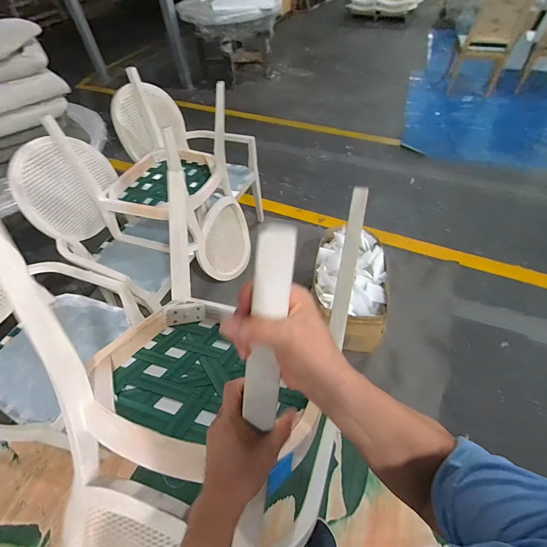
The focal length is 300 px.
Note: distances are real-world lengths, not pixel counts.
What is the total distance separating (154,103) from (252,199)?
0.814 metres

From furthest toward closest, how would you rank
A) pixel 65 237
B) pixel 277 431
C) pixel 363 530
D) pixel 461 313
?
pixel 461 313
pixel 65 237
pixel 363 530
pixel 277 431

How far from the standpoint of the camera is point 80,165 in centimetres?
131.6

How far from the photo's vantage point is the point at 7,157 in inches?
48.10

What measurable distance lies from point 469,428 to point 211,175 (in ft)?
5.577

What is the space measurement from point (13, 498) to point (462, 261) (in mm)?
2543

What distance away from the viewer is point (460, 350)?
1.553 meters

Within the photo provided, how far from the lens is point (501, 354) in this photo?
147.5cm

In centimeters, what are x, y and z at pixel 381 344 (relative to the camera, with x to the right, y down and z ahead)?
(52.1, 34.1, 144.2)

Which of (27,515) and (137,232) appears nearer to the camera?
(27,515)

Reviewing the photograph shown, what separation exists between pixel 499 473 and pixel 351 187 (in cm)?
251.7

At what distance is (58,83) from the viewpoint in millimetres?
1205

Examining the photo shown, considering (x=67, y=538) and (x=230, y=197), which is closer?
(x=67, y=538)

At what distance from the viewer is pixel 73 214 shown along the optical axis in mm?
1364

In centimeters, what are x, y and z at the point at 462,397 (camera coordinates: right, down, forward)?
(89.6, 58.7, 142.2)

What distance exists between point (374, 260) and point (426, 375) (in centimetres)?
60.2

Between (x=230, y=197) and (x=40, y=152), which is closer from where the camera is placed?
(x=40, y=152)

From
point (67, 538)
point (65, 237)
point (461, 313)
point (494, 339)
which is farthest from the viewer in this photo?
point (461, 313)

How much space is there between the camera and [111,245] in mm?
1545

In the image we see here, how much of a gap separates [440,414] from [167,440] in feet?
4.603

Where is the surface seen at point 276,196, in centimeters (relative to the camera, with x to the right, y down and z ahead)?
(2.5, -63.2, 247.1)

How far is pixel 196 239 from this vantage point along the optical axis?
1451mm

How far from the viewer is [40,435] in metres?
0.943
